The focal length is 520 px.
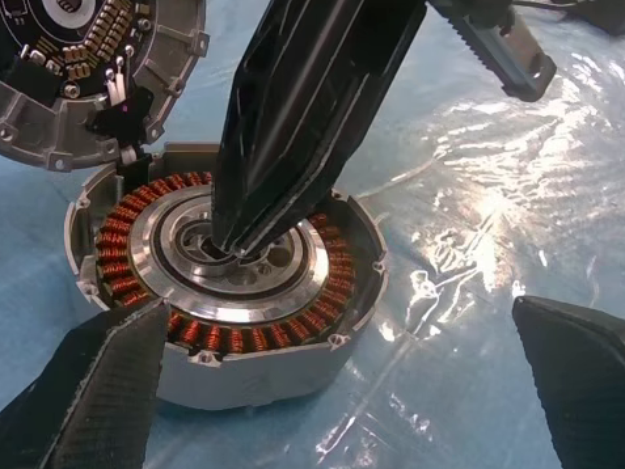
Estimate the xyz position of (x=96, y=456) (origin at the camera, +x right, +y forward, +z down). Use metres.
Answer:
(-0.028, 0.064, 0.029)

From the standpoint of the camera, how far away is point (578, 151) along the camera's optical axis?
0.348 metres

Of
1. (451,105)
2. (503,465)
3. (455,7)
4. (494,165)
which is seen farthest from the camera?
(451,105)

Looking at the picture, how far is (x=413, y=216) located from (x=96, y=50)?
149 millimetres

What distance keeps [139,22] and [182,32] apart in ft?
0.050

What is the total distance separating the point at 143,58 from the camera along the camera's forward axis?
15.9 cm

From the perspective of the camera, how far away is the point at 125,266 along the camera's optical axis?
0.137 m

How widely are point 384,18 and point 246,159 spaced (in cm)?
4.4

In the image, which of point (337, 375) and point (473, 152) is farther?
point (473, 152)

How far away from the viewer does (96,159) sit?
0.153m

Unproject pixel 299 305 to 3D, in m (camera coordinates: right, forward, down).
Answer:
(-0.004, 0.142, 0.020)

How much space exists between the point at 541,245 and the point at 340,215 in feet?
0.411

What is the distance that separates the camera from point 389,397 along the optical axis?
15.9 centimetres

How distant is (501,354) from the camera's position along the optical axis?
187mm

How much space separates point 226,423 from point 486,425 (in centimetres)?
8.3

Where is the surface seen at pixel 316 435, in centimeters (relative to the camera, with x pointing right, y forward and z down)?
(0.1, 14.2, 5.7)

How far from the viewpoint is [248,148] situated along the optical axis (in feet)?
0.377

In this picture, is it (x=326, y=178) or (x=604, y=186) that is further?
(x=604, y=186)

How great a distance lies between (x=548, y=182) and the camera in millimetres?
302

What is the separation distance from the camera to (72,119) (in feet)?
0.474

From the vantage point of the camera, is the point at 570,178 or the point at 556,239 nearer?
the point at 556,239

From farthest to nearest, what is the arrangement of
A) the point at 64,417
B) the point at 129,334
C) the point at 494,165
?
the point at 494,165, the point at 129,334, the point at 64,417

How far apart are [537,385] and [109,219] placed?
4.73 inches
